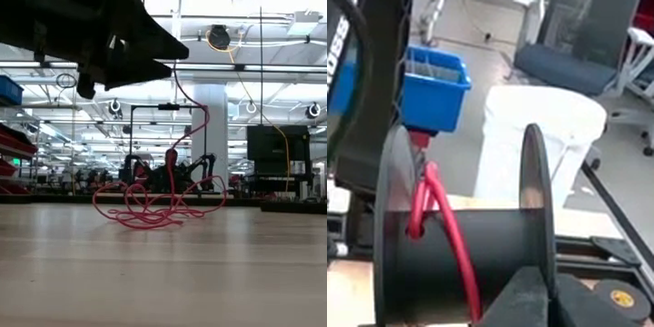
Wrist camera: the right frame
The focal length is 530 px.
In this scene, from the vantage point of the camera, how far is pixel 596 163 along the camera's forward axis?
3193 mm

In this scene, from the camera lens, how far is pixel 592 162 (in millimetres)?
3185

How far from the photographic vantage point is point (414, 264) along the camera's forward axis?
117 mm

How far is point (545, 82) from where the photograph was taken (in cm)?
284.6

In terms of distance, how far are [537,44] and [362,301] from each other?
2691 millimetres

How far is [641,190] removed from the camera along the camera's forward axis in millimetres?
3012

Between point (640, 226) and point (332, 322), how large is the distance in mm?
2281

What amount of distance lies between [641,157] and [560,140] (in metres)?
1.891

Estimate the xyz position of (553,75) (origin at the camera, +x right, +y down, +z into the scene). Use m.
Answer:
(0.336, -0.457, 2.808)

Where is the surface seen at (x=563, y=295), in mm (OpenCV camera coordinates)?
(13, 23, 90)

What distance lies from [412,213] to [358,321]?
0.459 m

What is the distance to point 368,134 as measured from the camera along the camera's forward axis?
1.785ft

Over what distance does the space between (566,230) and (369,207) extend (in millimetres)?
322

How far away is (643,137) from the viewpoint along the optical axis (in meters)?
3.871

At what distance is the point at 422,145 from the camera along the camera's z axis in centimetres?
219.0

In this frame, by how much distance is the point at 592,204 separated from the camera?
2712mm

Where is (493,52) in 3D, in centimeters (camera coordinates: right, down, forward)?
(3.0, -91.1, 446.1)
